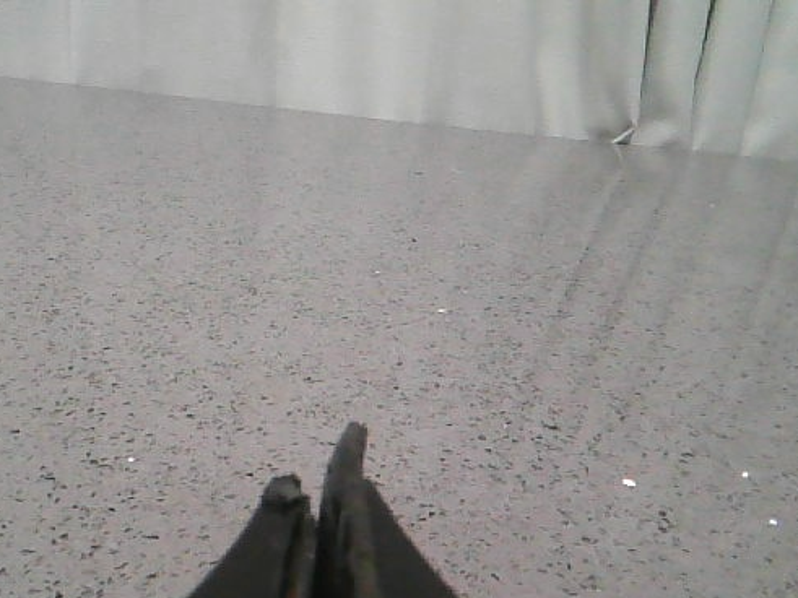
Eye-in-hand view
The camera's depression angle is 23°.
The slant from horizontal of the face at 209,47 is 89°.
